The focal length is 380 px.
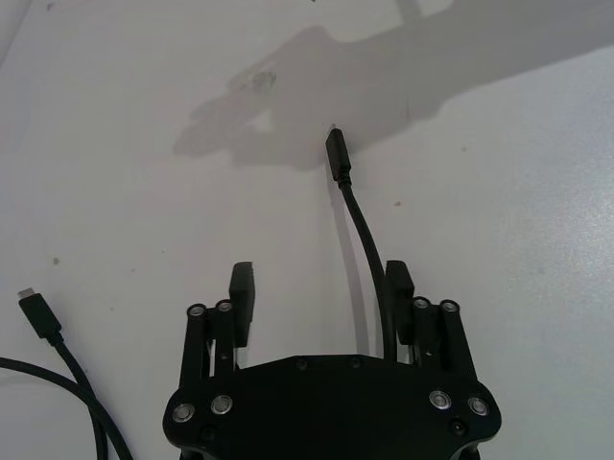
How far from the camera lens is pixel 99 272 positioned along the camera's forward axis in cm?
22.3

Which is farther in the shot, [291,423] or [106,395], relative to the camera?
[106,395]

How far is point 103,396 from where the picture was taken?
194 millimetres

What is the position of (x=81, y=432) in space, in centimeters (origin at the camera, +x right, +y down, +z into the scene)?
(-12.1, 10.8, 20.0)

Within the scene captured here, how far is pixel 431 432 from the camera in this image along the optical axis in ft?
0.313

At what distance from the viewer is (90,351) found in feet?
0.672

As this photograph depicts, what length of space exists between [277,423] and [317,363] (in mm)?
22

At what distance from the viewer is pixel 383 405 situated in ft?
0.334

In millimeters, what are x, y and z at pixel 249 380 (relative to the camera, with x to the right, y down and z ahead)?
(-16, 43, 108)

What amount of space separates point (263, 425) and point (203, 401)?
0.060ft

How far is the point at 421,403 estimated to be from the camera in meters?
0.102

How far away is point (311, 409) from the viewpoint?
0.101 meters

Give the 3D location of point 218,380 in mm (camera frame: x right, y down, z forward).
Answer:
(-25, 43, 108)

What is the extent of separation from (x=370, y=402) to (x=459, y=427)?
0.024 metres

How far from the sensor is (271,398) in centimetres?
10.4

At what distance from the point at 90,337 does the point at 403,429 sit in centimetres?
18.3

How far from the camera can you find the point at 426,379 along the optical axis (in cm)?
10.8

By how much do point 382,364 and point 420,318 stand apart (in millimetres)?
37
